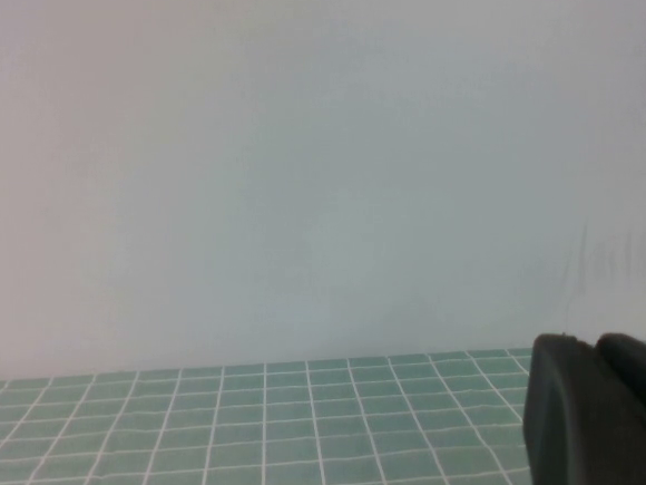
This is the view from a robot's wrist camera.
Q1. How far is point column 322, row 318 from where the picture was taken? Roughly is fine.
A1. 71 centimetres

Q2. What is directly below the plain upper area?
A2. a green surface with a white grid

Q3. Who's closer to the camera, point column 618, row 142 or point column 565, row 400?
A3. Point column 565, row 400

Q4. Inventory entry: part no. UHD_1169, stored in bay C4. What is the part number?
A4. UHD_1169

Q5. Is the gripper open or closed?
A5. it looks closed or nearly closed

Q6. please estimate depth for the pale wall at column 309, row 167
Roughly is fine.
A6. 66 centimetres

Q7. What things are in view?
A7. pale wall, green gridded surface, dark gripper fingers

